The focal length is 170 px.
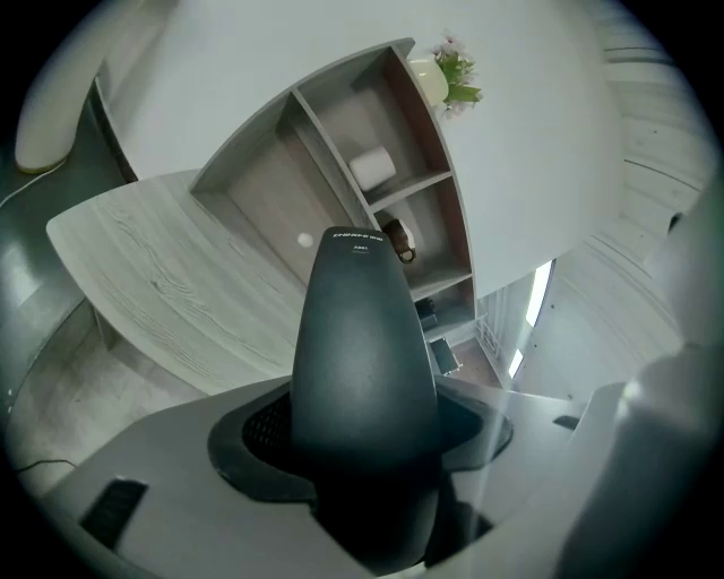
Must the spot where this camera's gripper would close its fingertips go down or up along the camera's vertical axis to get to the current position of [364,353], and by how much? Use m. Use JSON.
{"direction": "up", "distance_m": 0.021}

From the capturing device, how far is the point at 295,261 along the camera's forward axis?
1.842 ft

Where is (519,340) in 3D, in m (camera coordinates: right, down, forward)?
(3.107, 1.007, 2.616)

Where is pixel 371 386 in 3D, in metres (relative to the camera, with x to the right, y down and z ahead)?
(0.004, 0.046, 0.076)

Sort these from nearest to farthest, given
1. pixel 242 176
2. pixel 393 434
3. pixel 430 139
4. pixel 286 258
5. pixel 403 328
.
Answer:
pixel 393 434 < pixel 403 328 < pixel 430 139 < pixel 242 176 < pixel 286 258

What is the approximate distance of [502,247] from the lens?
1.911 feet

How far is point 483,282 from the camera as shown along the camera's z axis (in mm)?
688

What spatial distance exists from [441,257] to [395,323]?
1.884 feet

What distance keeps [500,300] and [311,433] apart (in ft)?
13.094

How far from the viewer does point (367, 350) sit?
0.281 ft

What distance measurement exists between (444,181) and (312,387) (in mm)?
488

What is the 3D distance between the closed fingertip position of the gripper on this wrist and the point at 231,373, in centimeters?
30.4

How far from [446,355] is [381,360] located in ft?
9.411

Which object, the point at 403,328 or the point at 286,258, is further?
the point at 286,258

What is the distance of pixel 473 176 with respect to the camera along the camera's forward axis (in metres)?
0.429

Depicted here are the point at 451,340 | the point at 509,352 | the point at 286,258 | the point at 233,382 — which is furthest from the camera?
the point at 451,340

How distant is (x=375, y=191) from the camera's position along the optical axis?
0.435 meters

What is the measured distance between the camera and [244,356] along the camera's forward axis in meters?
0.293

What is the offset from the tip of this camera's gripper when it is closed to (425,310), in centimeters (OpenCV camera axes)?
(24.9, 2.9, 56.3)

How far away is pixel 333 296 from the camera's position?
0.329 ft

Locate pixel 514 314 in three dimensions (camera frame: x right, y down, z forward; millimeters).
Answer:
(2852, 466, 2597)

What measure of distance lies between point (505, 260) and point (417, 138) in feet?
2.033

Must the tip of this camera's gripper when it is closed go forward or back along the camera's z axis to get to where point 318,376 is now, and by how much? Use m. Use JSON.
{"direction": "back", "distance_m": 0.034}

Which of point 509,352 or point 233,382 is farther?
point 509,352

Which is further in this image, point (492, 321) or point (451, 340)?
point (451, 340)

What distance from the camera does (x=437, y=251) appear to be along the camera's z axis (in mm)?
575

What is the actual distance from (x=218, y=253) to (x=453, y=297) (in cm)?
84.5
